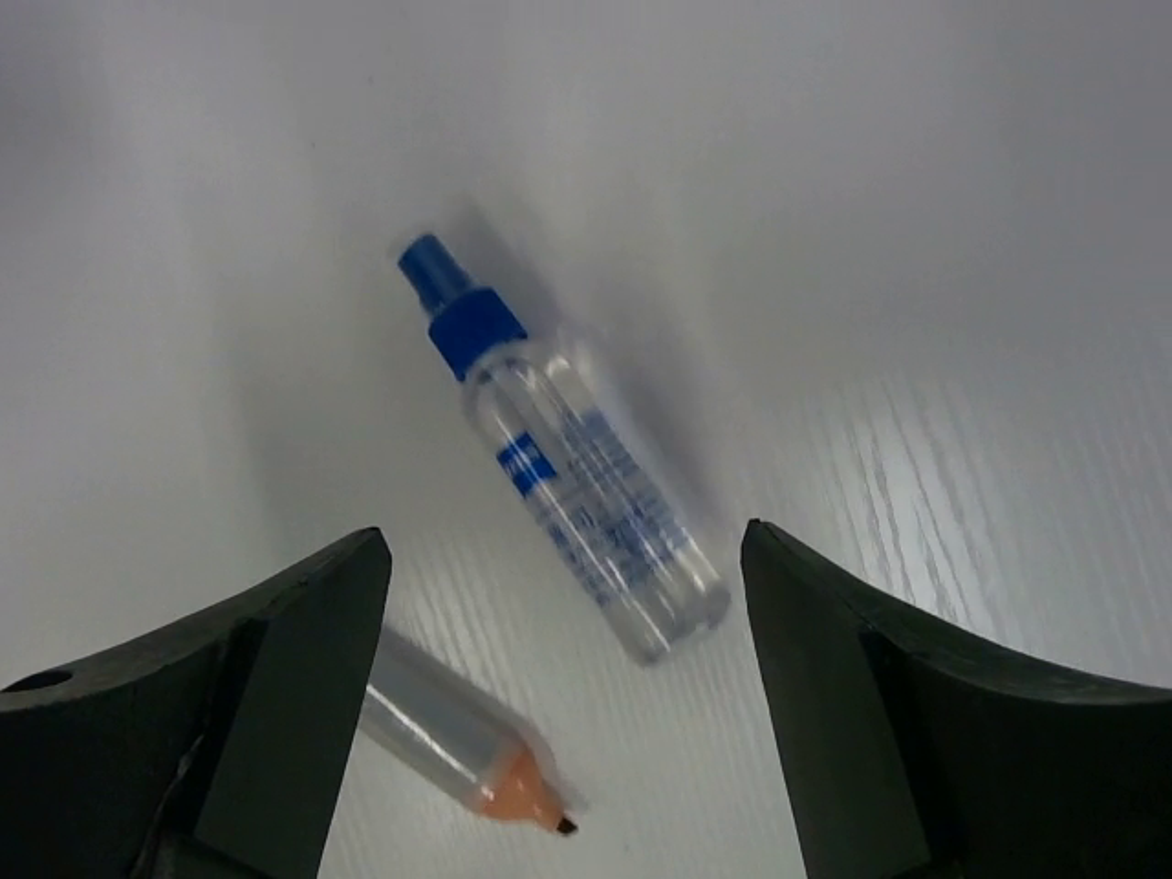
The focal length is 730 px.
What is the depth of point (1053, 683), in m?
0.066
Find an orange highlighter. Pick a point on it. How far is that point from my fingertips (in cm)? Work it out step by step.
Where the fingertips would meet: pixel (564, 538), depth ~ 14.9 cm
Orange highlighter: pixel (425, 713), depth ~ 21.4 cm
Forward = object depth - fingertip depth = 21.4 - 14.9 = 6.5 cm
Right of the fingertips ~ -4.3 cm
Down from the fingertips ~ 6.0 cm
Straight-line distance = sqrt(forward**2 + right**2 + down**2) = sqrt(6.5**2 + (-4.3)**2 + 6.0**2) = 9.8 cm
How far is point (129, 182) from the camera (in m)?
0.229
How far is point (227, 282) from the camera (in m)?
0.225
